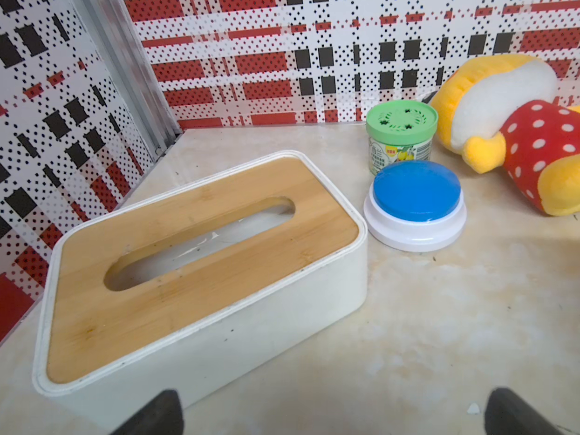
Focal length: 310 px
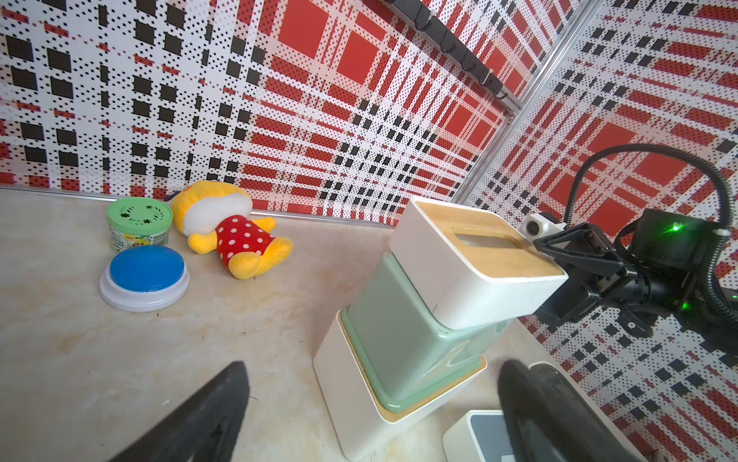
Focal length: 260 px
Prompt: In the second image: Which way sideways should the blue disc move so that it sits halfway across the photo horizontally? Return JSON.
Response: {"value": "right"}

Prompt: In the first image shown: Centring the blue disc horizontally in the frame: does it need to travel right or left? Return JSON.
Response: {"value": "left"}

